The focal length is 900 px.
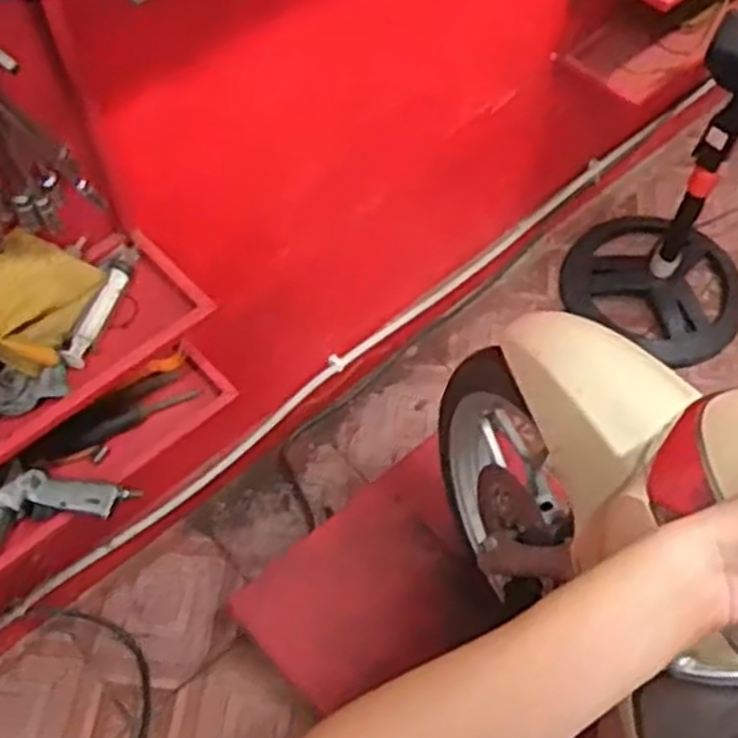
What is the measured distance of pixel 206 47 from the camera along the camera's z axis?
3.330 ft

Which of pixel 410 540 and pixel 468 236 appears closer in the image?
pixel 410 540

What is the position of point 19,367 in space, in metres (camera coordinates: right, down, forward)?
(-0.377, 0.000, 0.987)

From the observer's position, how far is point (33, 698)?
57.84 inches

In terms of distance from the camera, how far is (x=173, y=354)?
3.955 ft

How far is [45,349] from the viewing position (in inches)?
39.15

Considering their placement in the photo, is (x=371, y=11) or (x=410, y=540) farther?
(x=410, y=540)

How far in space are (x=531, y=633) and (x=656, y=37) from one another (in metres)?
1.403

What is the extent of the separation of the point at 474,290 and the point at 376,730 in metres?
1.495

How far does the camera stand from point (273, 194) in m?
1.279

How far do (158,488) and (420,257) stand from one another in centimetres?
62.4

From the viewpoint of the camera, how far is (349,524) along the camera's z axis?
1.493m

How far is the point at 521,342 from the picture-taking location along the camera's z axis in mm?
1084

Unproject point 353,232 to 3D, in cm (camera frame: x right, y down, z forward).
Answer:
(-2.5, -21.7, 145.8)

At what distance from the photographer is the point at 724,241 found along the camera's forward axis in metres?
1.969

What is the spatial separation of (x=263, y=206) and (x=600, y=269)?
85.3 cm

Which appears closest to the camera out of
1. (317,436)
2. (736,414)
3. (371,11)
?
(736,414)

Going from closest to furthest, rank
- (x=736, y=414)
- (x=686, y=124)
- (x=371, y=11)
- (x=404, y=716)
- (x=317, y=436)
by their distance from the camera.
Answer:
1. (x=404, y=716)
2. (x=736, y=414)
3. (x=371, y=11)
4. (x=317, y=436)
5. (x=686, y=124)

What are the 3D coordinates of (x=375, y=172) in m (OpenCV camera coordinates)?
(0.011, -0.301, 1.409)

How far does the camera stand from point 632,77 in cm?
150.6

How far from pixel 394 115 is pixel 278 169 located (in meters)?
0.218

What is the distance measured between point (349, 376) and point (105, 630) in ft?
2.067

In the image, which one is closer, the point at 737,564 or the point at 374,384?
the point at 737,564
